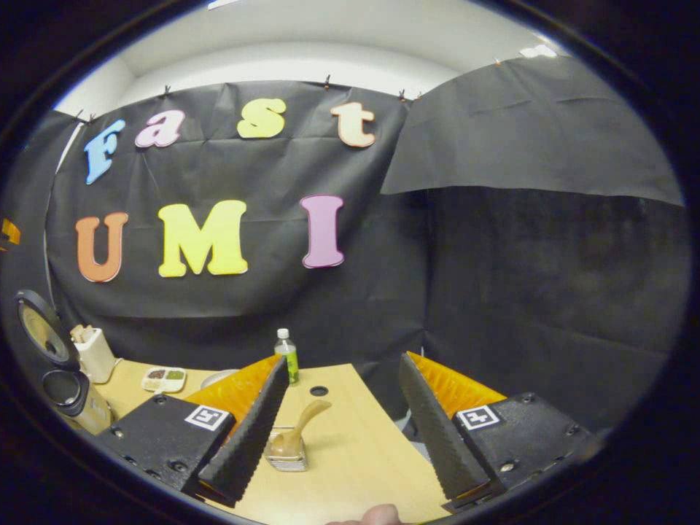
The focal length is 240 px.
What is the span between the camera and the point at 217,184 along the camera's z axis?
74.5 cm

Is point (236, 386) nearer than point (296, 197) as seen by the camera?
Yes

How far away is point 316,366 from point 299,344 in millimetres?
141

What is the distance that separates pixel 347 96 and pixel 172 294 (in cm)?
132.3

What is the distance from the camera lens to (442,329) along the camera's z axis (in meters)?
0.888

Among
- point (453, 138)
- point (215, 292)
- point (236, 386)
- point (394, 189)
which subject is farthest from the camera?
point (394, 189)

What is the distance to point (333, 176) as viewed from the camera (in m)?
0.911

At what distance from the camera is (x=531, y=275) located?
21.72 inches

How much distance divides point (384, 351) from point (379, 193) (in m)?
0.783

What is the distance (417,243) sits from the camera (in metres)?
0.994

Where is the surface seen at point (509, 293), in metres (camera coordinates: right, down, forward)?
(0.517, 0.110, 0.624)

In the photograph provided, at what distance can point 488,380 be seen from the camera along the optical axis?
0.629 m

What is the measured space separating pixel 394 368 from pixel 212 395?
107.0cm

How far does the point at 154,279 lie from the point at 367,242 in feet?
2.839

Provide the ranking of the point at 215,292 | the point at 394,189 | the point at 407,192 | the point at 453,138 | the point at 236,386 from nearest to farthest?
the point at 236,386 < the point at 453,138 < the point at 215,292 < the point at 394,189 < the point at 407,192

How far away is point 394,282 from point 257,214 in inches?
24.81

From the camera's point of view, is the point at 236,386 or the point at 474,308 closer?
the point at 236,386

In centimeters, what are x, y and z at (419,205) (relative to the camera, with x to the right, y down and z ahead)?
(31.6, -29.4, 99.8)

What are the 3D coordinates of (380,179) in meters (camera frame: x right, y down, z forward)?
(0.138, -0.416, 0.964)

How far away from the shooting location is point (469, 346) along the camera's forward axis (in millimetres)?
743

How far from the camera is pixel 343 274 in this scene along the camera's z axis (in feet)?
3.010

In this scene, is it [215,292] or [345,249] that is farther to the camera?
[345,249]

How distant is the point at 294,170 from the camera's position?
858 millimetres
